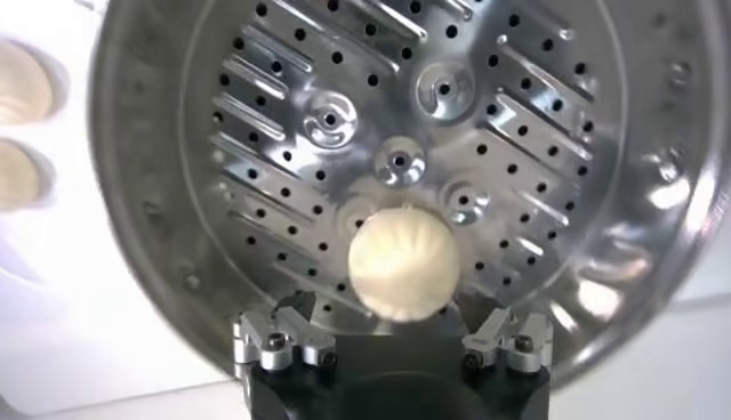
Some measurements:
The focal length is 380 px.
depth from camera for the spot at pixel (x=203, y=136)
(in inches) 9.5 inches
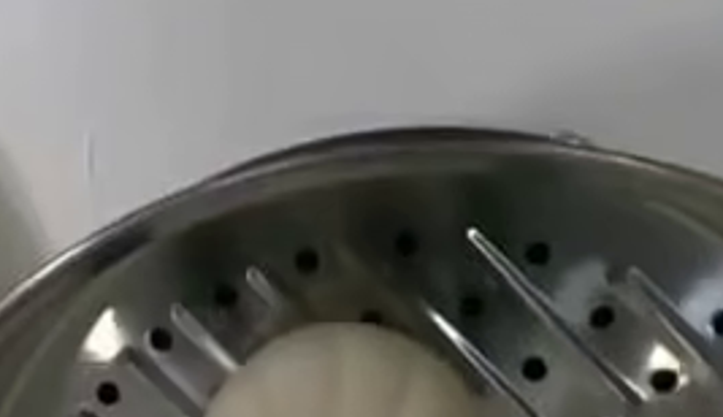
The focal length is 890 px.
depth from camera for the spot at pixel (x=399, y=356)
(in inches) 9.1 inches
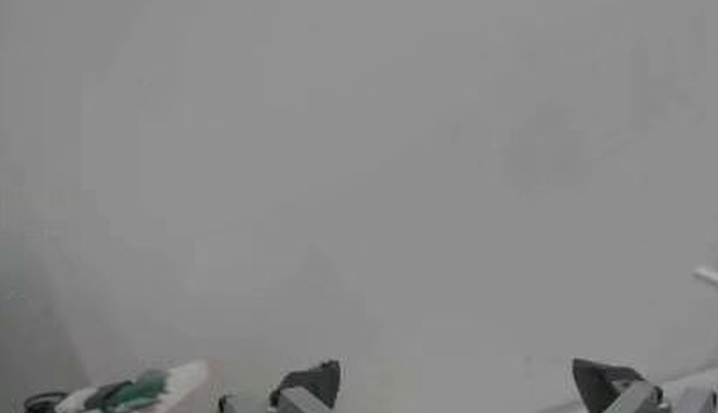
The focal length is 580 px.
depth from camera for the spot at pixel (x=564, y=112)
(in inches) 25.2 inches
